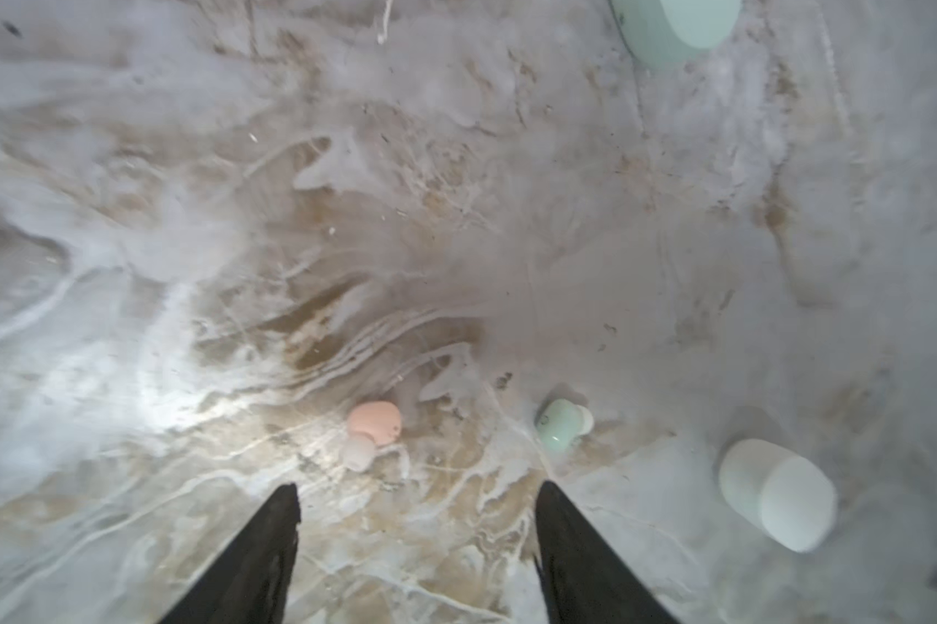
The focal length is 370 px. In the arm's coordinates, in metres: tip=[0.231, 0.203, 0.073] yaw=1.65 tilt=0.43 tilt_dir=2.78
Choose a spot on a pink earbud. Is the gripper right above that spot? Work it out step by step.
Pink earbud: pixel (373, 420)
Spot straight below the gripper: (387, 408)
Gap right in the picture: about -0.006 m
Gap up in the picture: about -0.005 m
Picture right, in the arm's axes = (cos(yaw), sin(yaw)) = (cos(1.65), sin(1.65)) = (-0.079, 0.997)
Picture up, in the arm's axes = (-sin(yaw), cos(yaw)) = (-0.997, -0.079)
Move = gap right * picture right + gap up * picture up = -0.006 * (-0.079, 0.997) + (-0.005) * (-0.997, -0.079) = (0.005, -0.006) m
Target = tip + move = (0.231, 0.203) + (0.005, -0.006) = (0.236, 0.197) m
Distance to move = sqrt(0.005^2 + (-0.006)^2) = 0.008 m
Lined up (within 0.02 m)? 0.008 < 0.02, so yes
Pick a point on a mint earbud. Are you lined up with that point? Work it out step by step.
Mint earbud: pixel (562, 423)
Spot straight below the gripper: (387, 408)
Gap right in the picture: about 0.076 m
Gap up in the picture: about -0.009 m
Picture right, in the arm's axes = (cos(yaw), sin(yaw)) = (cos(1.65), sin(1.65)) = (-0.079, 0.997)
Picture up, in the arm's axes = (-sin(yaw), cos(yaw)) = (-0.997, -0.079)
Move = gap right * picture right + gap up * picture up = 0.076 * (-0.079, 0.997) + (-0.009) * (-0.997, -0.079) = (0.003, 0.076) m
Target = tip + move = (0.231, 0.203) + (0.003, 0.076) = (0.234, 0.279) m
Distance to move = sqrt(0.003^2 + 0.076^2) = 0.076 m
Lined up (within 0.02 m)? 0.076 >= 0.02, so no
